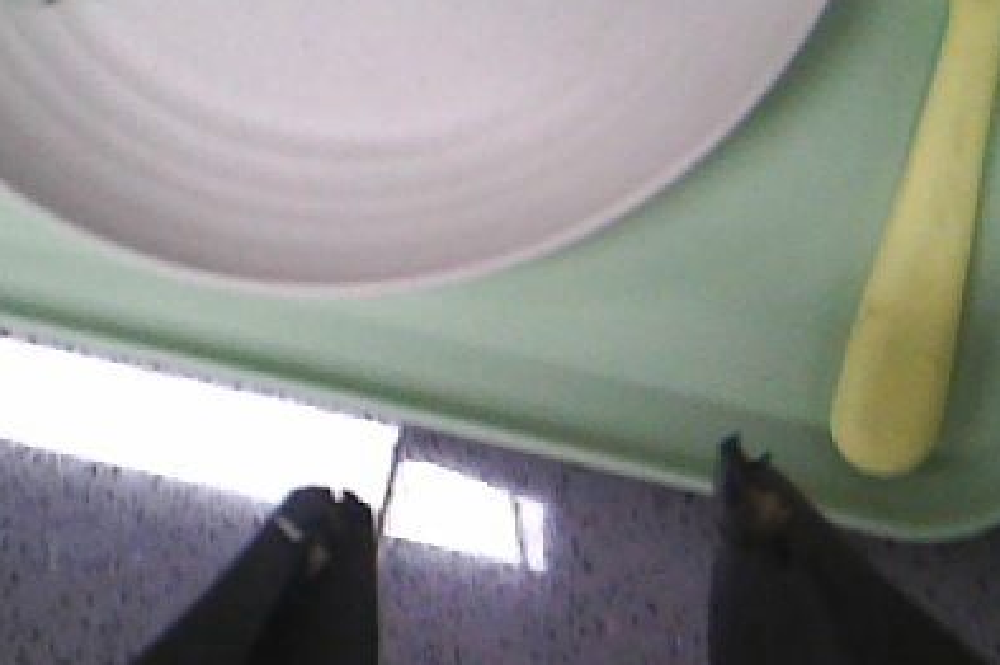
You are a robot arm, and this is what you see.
Operator: Which way should the light green tray near (684, 328) be pushed to move it toward the nearest side edge of the photo, right or left?
Robot: Right.
Operator: Which half of the photo would you search to find the part of the light green tray near (684, 328), right or left?
Robot: Right.
